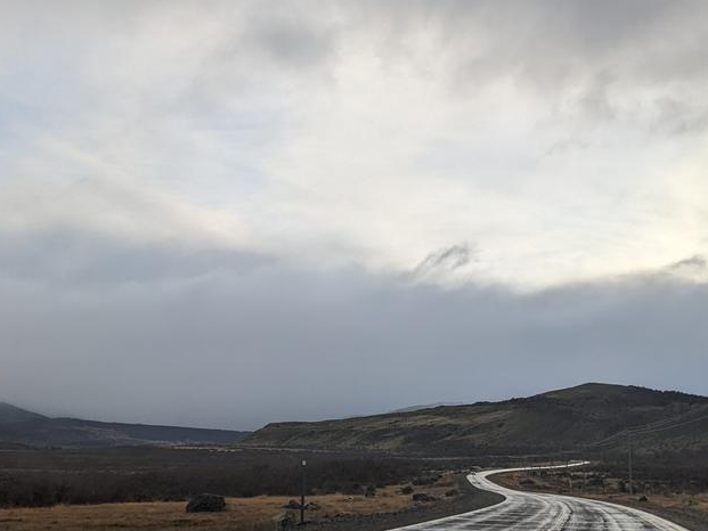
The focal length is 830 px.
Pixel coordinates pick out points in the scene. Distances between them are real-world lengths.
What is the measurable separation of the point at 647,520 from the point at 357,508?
14.1 metres

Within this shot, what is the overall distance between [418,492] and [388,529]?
35.1 meters

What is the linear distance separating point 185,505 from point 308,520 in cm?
1414

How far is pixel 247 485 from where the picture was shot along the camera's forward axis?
60.6 meters

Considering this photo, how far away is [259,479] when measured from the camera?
219 feet

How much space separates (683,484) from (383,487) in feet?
81.3

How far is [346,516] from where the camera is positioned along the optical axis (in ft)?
107

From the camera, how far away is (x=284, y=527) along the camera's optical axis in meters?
25.9

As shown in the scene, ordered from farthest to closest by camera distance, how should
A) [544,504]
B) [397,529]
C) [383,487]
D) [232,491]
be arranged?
[383,487], [232,491], [544,504], [397,529]

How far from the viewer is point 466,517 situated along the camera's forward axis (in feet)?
98.7

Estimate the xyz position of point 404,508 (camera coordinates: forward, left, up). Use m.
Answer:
(39.40, -2.37, -11.52)

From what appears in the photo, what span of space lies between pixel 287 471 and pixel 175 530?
5384cm

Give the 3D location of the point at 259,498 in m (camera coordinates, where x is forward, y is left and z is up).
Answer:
(51.27, 5.81, -14.36)

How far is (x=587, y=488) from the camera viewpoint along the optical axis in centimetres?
6980

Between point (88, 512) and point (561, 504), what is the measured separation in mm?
23268

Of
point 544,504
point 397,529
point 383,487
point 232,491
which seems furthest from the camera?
point 383,487

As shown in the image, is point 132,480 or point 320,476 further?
point 320,476

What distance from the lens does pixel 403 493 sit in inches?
2261

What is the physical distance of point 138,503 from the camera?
45.5 meters

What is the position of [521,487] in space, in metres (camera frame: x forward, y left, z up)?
(65.05, -13.07, -17.34)

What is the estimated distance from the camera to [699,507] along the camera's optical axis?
139ft

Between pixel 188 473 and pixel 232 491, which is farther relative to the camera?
pixel 188 473

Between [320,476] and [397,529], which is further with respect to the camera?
[320,476]
